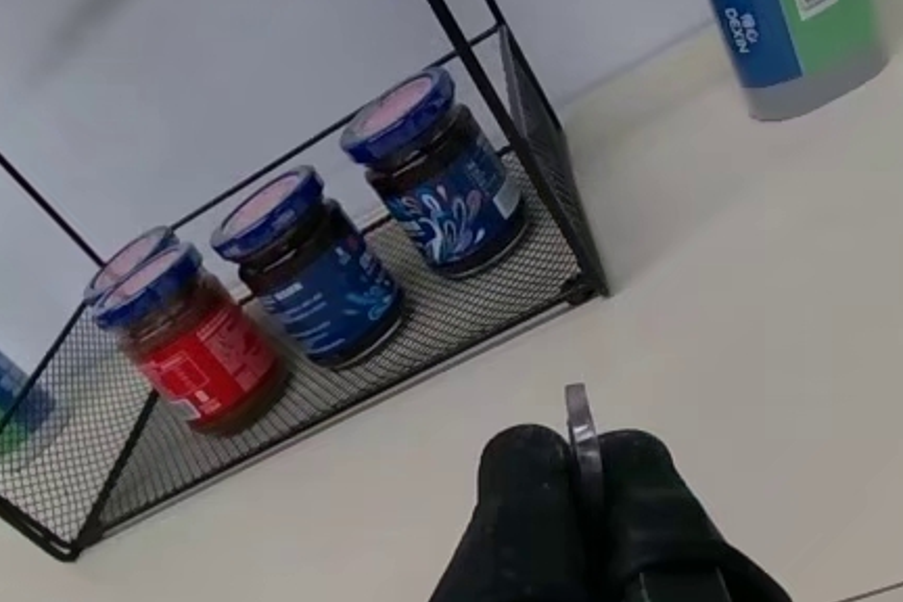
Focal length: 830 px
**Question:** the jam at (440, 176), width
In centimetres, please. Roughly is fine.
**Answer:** 5 centimetres.

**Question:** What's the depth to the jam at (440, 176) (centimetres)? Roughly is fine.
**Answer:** 35 centimetres.

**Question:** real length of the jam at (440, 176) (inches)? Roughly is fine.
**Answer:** 4 inches.

